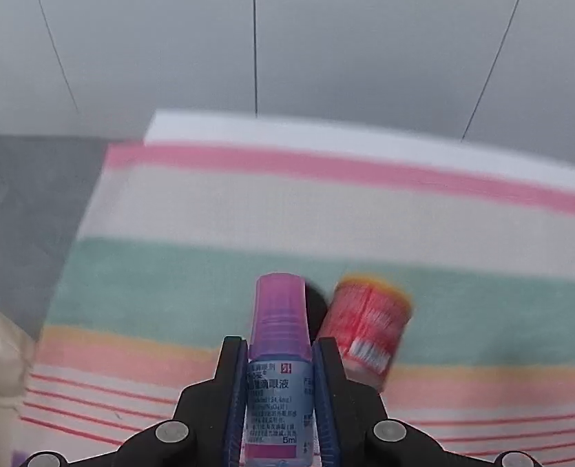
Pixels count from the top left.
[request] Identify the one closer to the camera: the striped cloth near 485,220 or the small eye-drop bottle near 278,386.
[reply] The small eye-drop bottle
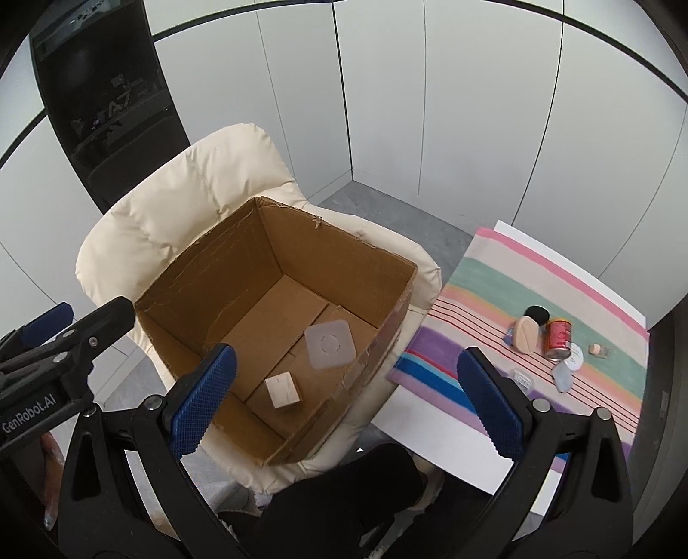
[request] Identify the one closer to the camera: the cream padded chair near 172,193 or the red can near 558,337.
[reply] The red can
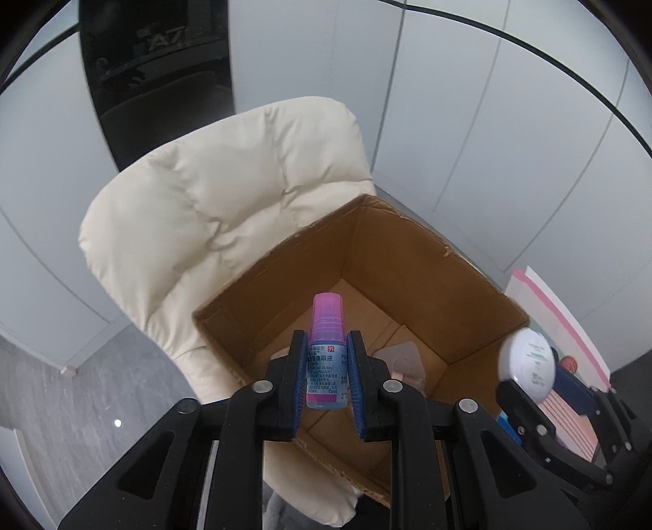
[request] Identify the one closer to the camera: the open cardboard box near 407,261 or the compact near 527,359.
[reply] The compact
